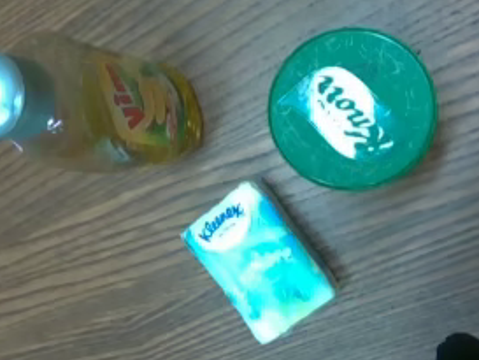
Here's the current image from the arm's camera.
1. Quick check: is the packet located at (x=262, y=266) more than 11 cm wide?
A: Yes B: No
B
2. To put the bottle where the packet is, should it go right or left in the photo?
A: left B: right
B
3. the move from the bottle located at (x=93, y=109) to the lid located at (x=351, y=95) in camera left/right, up/down, forward/back?
A: 10.2 cm left, 0.5 cm up and 0.7 cm back B: 10.2 cm right, 0.5 cm up and 0.7 cm back
B
4. To get the bottle onto the packet, is the required image direction down or up?
A: down B: up
A
5. In terms of width, is the lid smaller than 2.8 cm?
A: No B: Yes
A
